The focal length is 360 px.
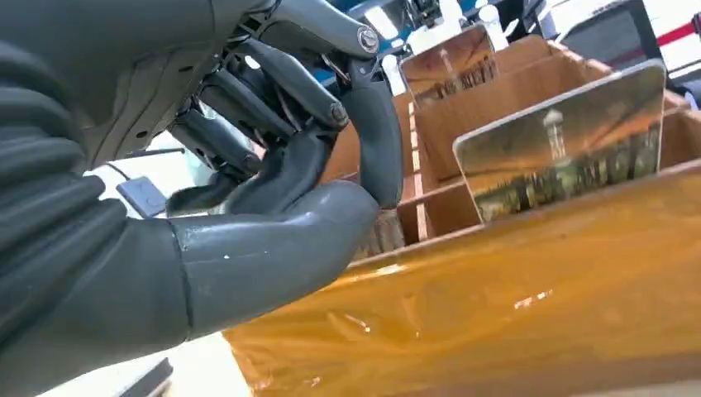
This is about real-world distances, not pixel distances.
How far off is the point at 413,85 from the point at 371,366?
16.9 centimetres

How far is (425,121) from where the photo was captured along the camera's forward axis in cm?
23.5

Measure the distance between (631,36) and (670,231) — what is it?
1.49 meters

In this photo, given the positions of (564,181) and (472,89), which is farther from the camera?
(472,89)

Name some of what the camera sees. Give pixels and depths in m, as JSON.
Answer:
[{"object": "picture card", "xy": [562, 141], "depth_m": 0.101}]

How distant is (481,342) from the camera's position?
12.9cm

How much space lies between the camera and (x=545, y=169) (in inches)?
4.25

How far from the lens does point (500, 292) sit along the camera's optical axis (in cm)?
12.2

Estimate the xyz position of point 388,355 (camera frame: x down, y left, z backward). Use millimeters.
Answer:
(59, -12, -139)

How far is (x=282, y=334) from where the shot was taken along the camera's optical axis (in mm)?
148

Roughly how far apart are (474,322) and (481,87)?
0.15 m

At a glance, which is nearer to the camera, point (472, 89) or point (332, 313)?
point (332, 313)

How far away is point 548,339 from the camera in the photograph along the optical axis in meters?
0.12

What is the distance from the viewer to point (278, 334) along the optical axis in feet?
0.49

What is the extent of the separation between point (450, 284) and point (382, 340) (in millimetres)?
36

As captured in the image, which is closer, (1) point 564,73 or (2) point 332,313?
(2) point 332,313

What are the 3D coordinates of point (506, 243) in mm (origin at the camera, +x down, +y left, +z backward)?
(13, -49, -118)

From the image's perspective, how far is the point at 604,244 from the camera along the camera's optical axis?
11.1 cm
